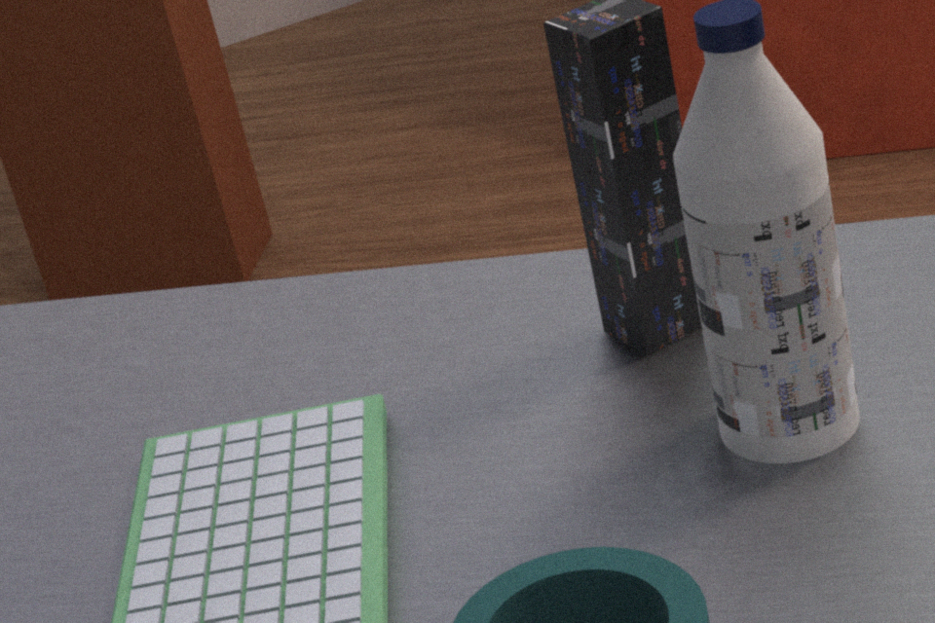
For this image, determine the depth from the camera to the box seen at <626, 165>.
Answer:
About 105.4 cm
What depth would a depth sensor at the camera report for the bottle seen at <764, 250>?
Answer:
About 93.6 cm
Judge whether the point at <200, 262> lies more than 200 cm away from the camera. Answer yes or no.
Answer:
Yes
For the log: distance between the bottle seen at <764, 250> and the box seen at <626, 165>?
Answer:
About 13.7 cm
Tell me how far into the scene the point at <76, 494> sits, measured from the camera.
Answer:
About 109.9 cm
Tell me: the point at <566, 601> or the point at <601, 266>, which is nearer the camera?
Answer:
The point at <566, 601>
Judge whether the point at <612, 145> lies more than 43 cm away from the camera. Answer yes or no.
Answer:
Yes
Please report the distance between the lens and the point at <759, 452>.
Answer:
About 99.5 cm
